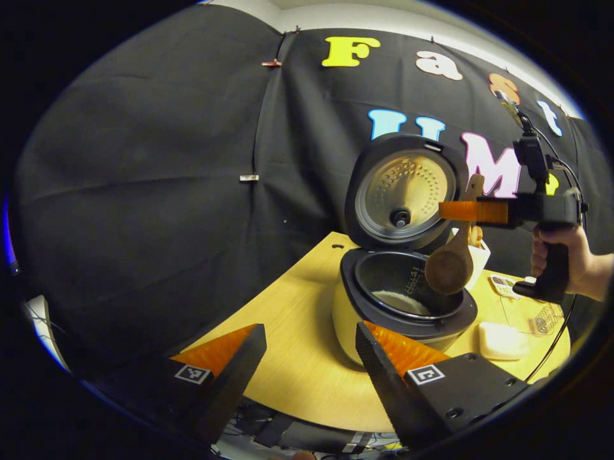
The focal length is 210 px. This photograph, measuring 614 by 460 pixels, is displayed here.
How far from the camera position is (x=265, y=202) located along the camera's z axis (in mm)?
949

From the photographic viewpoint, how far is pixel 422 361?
0.07 metres

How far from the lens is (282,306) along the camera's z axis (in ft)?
1.40

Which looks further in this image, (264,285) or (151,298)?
(264,285)

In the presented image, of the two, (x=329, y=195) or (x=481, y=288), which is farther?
(x=329, y=195)

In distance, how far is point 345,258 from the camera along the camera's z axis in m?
0.37

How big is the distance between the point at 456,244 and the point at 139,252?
2.624 feet

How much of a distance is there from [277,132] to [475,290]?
43.32 inches

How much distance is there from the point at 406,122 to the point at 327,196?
52.1 centimetres

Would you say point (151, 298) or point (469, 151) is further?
point (469, 151)

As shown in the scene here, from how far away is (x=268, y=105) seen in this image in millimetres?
788

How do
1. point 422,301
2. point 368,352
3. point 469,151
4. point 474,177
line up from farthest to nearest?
1. point 469,151
2. point 422,301
3. point 474,177
4. point 368,352

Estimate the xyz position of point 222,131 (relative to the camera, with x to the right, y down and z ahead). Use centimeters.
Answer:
(-32.9, -43.2, 65.6)

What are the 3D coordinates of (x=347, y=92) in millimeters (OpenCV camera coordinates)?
(179, -706, 712)

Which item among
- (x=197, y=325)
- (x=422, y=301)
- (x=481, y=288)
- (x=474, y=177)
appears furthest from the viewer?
(x=197, y=325)

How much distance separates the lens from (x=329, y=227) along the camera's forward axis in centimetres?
95.4

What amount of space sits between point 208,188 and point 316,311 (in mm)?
614

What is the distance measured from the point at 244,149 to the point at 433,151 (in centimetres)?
75.5

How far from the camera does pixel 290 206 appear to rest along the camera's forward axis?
0.95 m

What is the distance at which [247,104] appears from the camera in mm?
705

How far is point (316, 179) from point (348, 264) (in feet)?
2.04

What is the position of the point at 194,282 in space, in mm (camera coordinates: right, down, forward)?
(-460, 239, 720)

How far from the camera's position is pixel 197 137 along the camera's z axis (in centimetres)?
57.1
